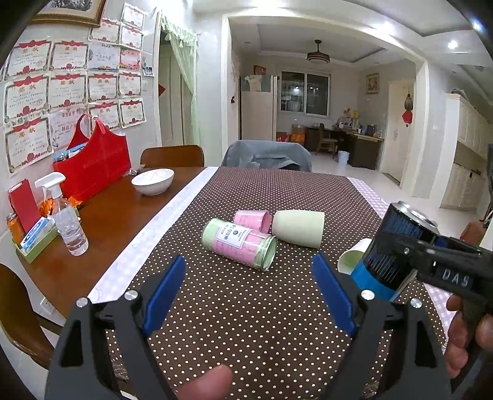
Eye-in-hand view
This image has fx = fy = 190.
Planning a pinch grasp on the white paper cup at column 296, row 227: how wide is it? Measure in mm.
72
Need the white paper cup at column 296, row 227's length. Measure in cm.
10.5
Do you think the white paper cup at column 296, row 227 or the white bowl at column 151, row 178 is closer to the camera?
white paper cup
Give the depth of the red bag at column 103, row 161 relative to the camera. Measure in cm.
66.9
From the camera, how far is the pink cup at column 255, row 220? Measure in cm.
40.1
